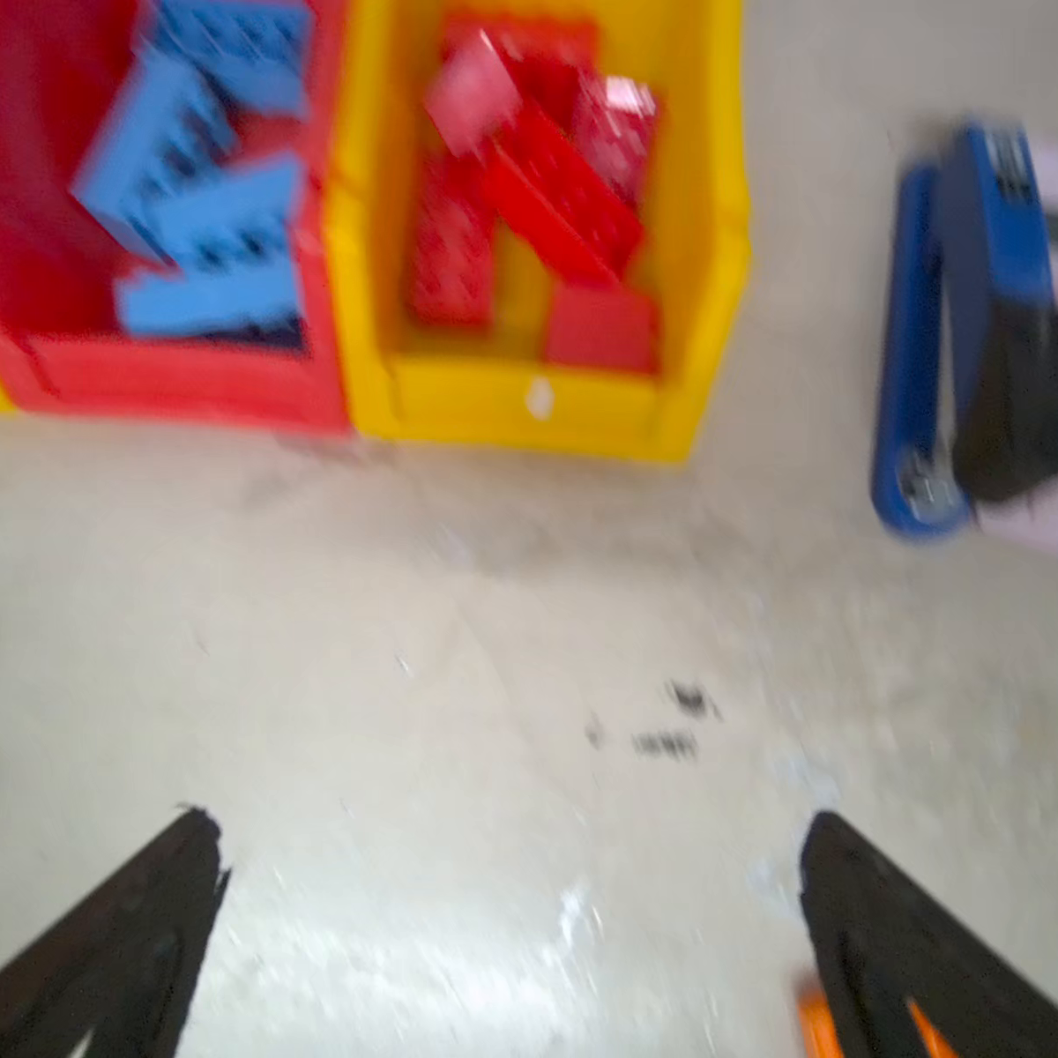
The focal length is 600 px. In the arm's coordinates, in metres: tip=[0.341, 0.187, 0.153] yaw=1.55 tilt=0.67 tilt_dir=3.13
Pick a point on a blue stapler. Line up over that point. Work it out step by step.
Blue stapler: at (970, 255)
Spot straight below the gripper: (508, 739)
Gap right in the picture ≈ 0.170 m
Gap up in the picture ≈ 0.162 m
Picture right, in the arm's axes = (cos(yaw), sin(yaw)) = (cos(1.55), sin(1.55)) = (0.021, 1.000)
Picture up, in the arm's axes = (-sin(yaw), cos(yaw)) = (-1.000, 0.021)
Move = gap right × picture right + gap up × picture up = 0.170 × (0.021, 1.000) + 0.162 × (-1.000, 0.021) = (-0.158, 0.173) m
New position = tip + move = (0.341, 0.187) + (-0.158, 0.173) = (0.183, 0.360) m
Length of the move = √((-0.158)² + 0.173²) = 0.234 m
Lined up to begin with (within 0.02 m)? 0.234 ≥ 0.02, so no
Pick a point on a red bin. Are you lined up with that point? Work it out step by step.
Red bin: at (40, 60)
Spot straight below the gripper: (508, 739)
Gap right in the picture ≈ -0.156 m
Gap up in the picture ≈ 0.215 m
Picture right, in the arm's axes = (cos(yaw), sin(yaw)) = (cos(1.55), sin(1.55)) = (0.021, 1.000)
Picture up, in the arm's axes = (-sin(yaw), cos(yaw)) = (-1.000, 0.021)
Move = gap right × picture right + gap up × picture up = -0.156 × (0.021, 1.000) + 0.215 × (-1.000, 0.021) = (-0.218, -0.151) m
New position = tip + move = (0.341, 0.187) + (-0.218, -0.151) = (0.123, 0.036) m
Length of the move = √((-0.218)² + (-0.151)²) = 0.265 m
Lined up (within 0.02 m)? 0.265 ≥ 0.02, so no
